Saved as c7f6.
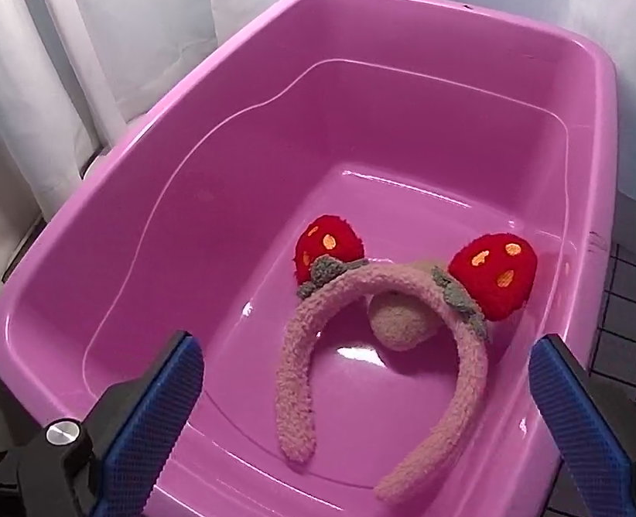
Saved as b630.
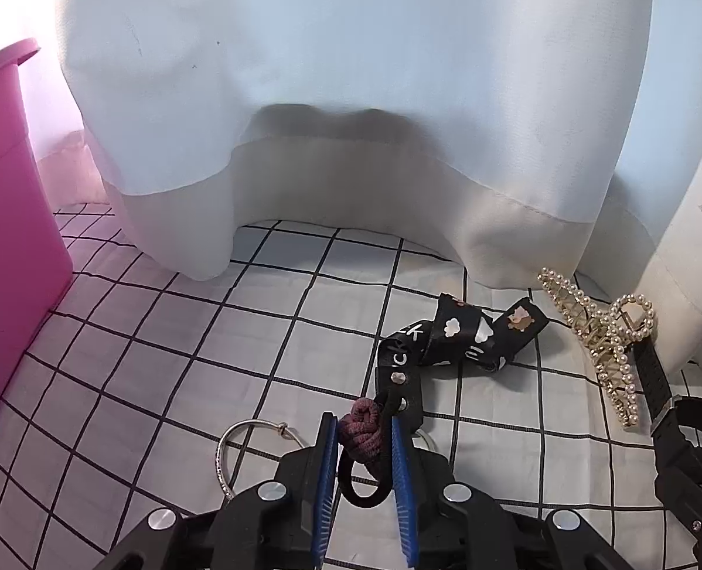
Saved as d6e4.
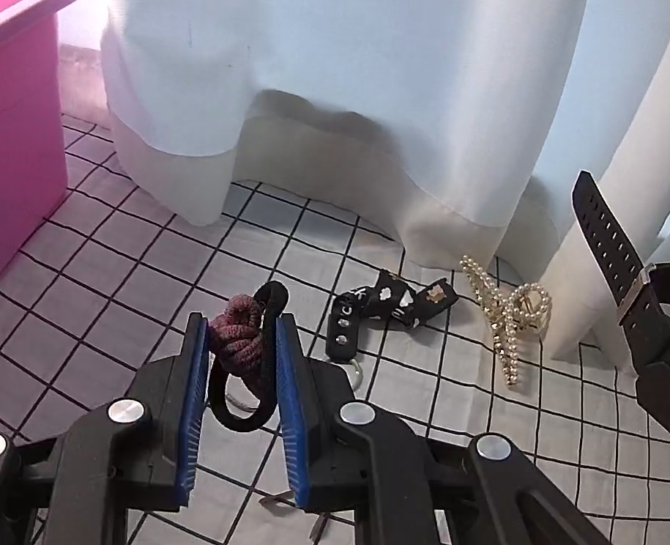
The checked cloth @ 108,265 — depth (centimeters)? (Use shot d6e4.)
30.5
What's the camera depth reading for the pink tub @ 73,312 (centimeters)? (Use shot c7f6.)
24.3
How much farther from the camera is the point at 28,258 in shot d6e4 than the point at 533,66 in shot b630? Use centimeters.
16.3
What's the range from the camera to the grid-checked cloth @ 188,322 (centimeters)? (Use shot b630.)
19.8
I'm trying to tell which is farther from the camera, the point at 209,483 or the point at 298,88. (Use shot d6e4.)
point at 298,88
